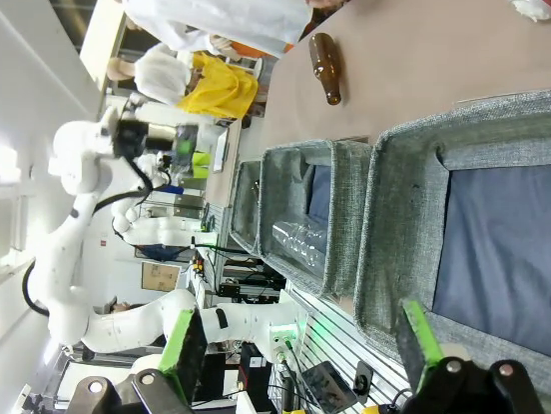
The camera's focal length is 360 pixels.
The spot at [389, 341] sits 13.2 inches from the camera.
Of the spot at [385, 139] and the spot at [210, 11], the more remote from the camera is the spot at [210, 11].
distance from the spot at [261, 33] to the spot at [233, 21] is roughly 4.1 inches
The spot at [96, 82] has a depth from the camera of 194.4 inches.
